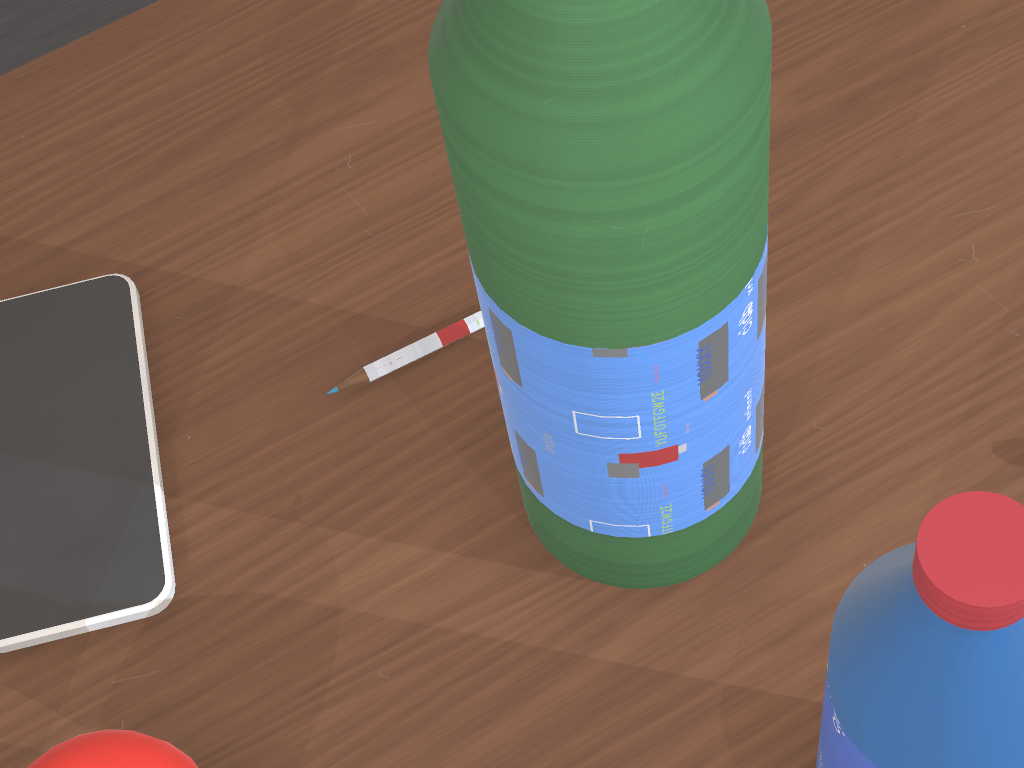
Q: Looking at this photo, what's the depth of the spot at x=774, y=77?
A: 73.6 centimetres.
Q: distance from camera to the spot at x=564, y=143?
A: 41.9 centimetres.
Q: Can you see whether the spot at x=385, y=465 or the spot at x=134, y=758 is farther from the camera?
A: The spot at x=385, y=465.
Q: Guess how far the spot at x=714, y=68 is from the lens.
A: 41.9 centimetres.
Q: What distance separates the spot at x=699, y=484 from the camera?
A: 56.3 centimetres.
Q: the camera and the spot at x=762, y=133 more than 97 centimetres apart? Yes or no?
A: No.
